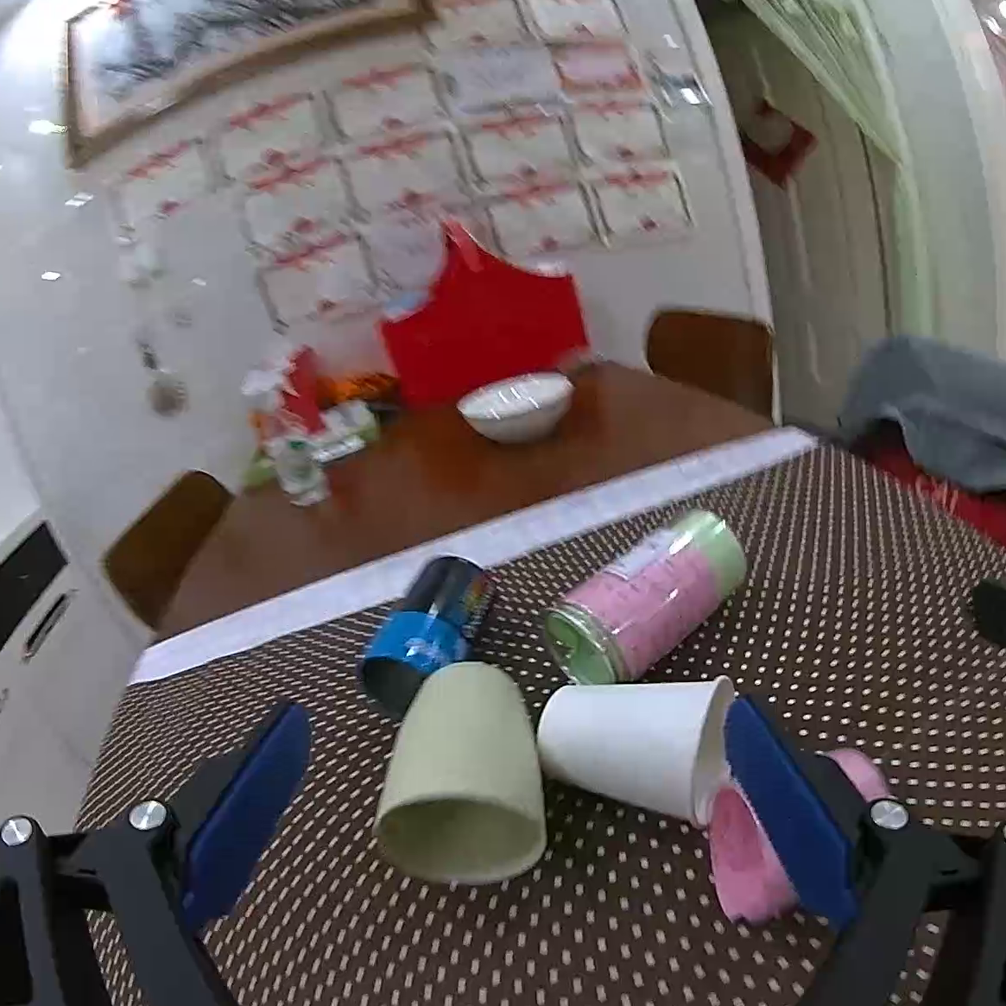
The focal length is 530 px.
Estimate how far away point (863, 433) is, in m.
0.601
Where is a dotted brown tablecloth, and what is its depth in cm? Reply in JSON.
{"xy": [857, 669], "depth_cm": 28.0}
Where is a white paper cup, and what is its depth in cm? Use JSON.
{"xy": [632, 747], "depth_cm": 22.6}
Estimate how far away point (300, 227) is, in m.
0.979
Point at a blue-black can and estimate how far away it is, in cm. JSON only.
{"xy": [425, 635], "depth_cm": 32.9}
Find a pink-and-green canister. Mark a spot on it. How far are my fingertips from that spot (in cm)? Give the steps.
Where the fingertips would meet: at (514, 695), depth ≈ 13.1 cm
Pink-and-green canister: at (645, 600), depth ≈ 30.6 cm
Ahead = object depth - fingertip depth = 30.6 - 13.1 = 17.5 cm
Right of the fingertips ≈ 7.7 cm
Down from the fingertips ≈ -0.9 cm
Distance = sqrt(ahead^2 + right^2 + down^2) = sqrt(17.5^2 + 7.7^2 + (-0.9)^2) = 19.1 cm
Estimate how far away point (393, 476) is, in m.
0.773
